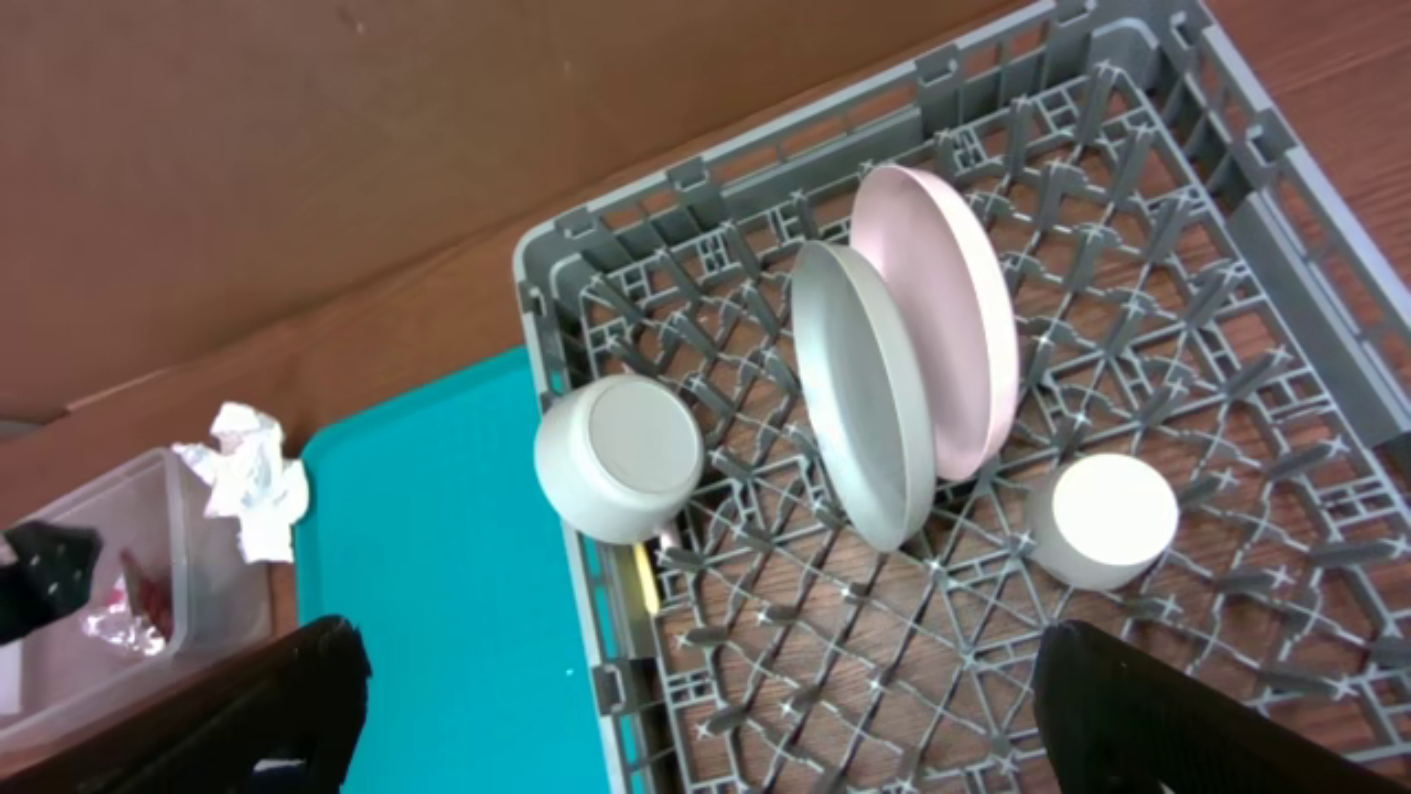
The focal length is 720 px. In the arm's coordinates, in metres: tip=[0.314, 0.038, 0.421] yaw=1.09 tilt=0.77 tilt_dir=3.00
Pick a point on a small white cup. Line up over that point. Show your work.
Small white cup: pixel (620, 451)
Going straight down, the gripper lands at: (890, 616)
Offset right in the image: about -0.156 m
Offset up in the image: about 0.101 m
Image right, in the arm's axes = (cos(yaw), sin(yaw)) = (cos(1.09), sin(1.09)) = (0.462, 0.887)
Image up, in the arm's axes = (-sin(yaw), cos(yaw)) = (-0.887, 0.462)
Move = offset right * image right + offset up * image up = -0.156 * (0.462, 0.887) + 0.101 * (-0.887, 0.462) = (-0.162, -0.092) m
Target = tip + move = (0.314, 0.038) + (-0.162, -0.092) = (0.152, -0.054) m
Length of the move = sqrt((-0.162)^2 + (-0.092)^2) = 0.186 m
Lined up before the move (within 0.02 m)? 0.186 >= 0.02, so no
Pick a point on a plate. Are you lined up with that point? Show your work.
Plate: pixel (918, 232)
Going straight down, the gripper lands at: (890, 616)
Offset right in the image: about 0.037 m
Offset up in the image: about 0.217 m
Image right, in the arm's axes = (cos(yaw), sin(yaw)) = (cos(1.09), sin(1.09)) = (0.462, 0.887)
Image up, in the arm's axes = (-sin(yaw), cos(yaw)) = (-0.887, 0.462)
Move = offset right * image right + offset up * image up = 0.037 * (0.462, 0.887) + 0.217 * (-0.887, 0.462) = (-0.175, 0.133) m
Target = tip + move = (0.314, 0.038) + (-0.175, 0.133) = (0.139, 0.171) m
Length of the move = sqrt((-0.175)^2 + 0.133^2) = 0.220 m
Lined up (within 0.02 m)? 0.220 >= 0.02, so no
